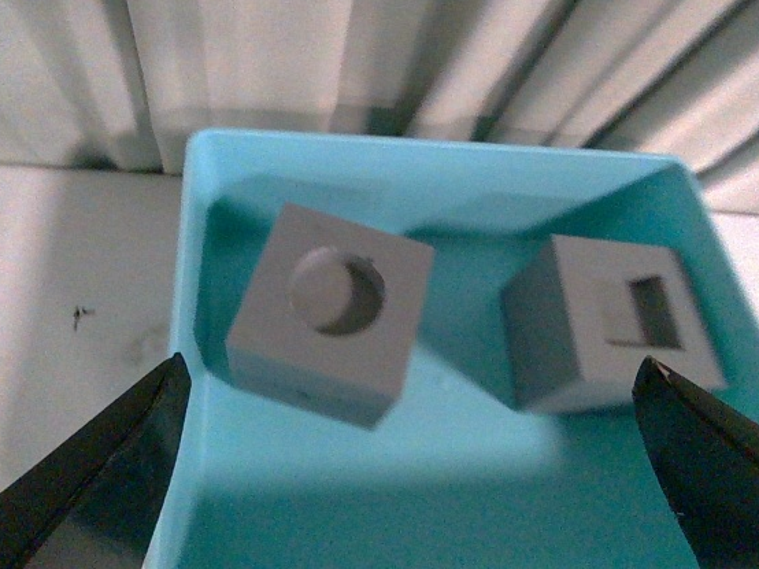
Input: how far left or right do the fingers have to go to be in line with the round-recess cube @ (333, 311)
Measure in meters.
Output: Left by 0.017 m.
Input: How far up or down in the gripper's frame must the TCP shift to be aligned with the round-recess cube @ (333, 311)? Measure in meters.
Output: Down by 0.104 m.
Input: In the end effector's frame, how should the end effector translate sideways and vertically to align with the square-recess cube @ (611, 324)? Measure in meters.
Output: Right by 0.144 m, then down by 0.128 m.
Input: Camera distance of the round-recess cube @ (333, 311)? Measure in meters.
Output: 0.288 m.
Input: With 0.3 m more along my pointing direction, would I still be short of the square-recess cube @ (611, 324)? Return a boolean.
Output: False
